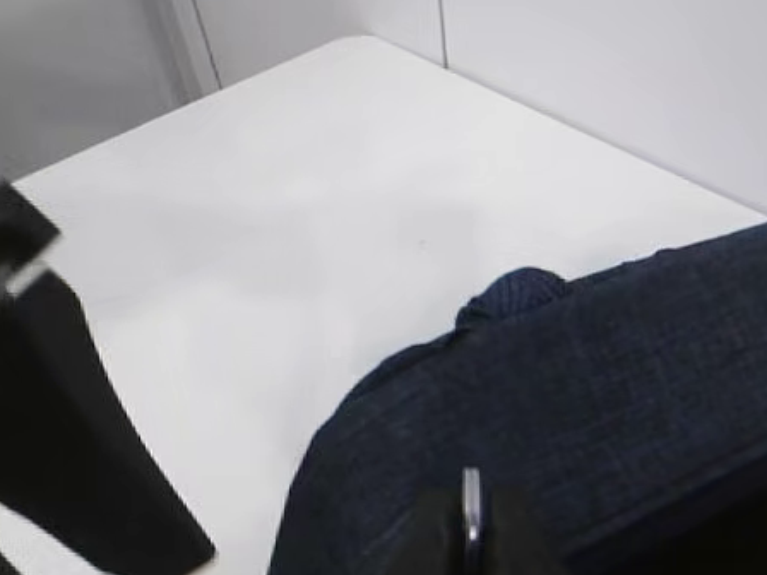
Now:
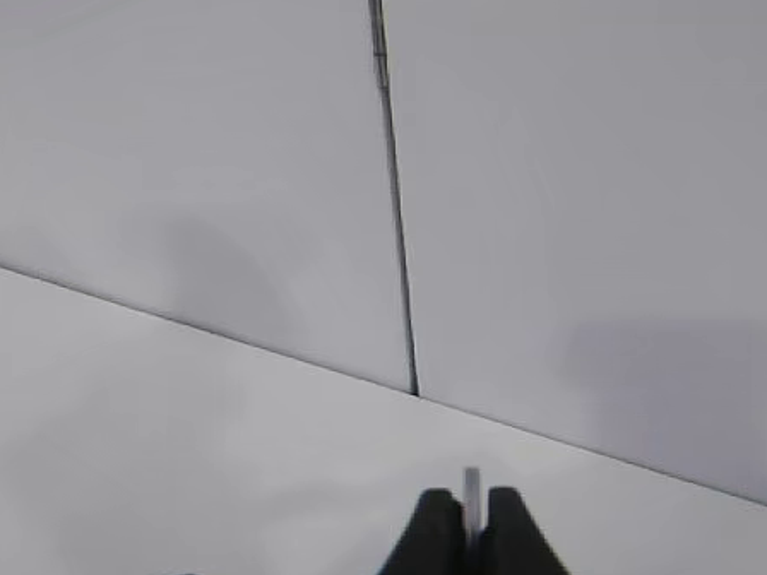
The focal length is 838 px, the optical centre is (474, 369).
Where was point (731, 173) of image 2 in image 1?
out of view
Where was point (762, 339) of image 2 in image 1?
out of view
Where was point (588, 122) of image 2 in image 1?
out of view
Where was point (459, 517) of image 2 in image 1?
on the gripper
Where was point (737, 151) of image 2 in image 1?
out of view
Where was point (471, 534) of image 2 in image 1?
on the gripper
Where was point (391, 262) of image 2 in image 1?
out of view
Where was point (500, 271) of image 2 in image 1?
out of view
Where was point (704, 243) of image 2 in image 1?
out of view
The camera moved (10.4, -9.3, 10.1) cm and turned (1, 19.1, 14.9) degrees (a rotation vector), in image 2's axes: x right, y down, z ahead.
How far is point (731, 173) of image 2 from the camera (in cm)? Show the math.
In image 1: out of view, so can't triangulate
Depth by eye ≈ 26.9 cm
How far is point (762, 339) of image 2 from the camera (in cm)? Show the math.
In image 1: out of view, so can't triangulate
Depth by eye ≈ 30.9 cm
